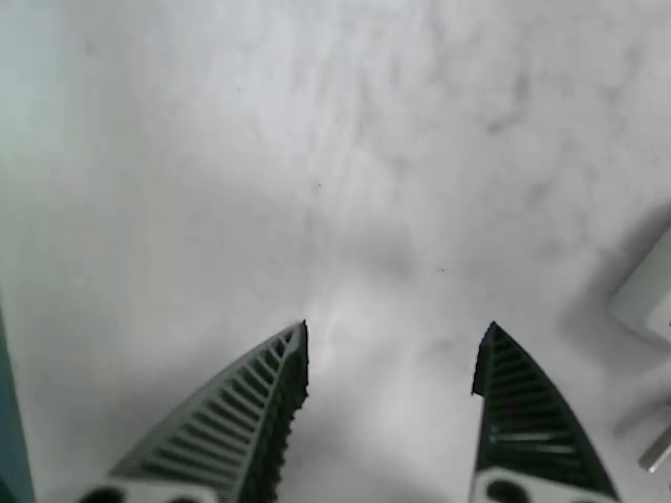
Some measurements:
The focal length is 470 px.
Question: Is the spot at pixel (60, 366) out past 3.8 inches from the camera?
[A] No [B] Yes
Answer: B

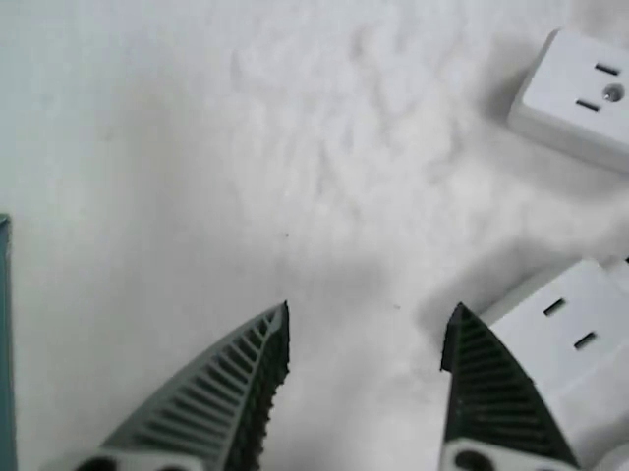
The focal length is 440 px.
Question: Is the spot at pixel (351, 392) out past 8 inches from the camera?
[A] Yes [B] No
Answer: B

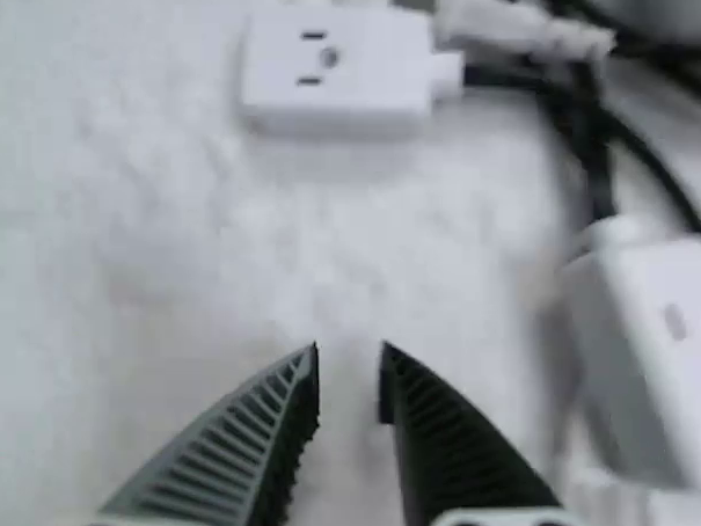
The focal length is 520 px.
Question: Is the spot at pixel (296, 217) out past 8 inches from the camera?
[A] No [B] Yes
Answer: A

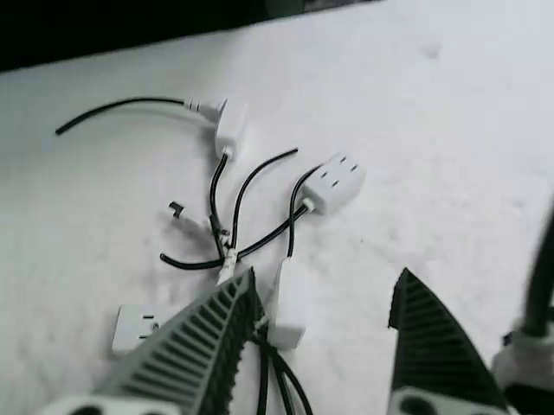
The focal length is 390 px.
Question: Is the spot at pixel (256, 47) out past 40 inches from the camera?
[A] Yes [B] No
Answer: B

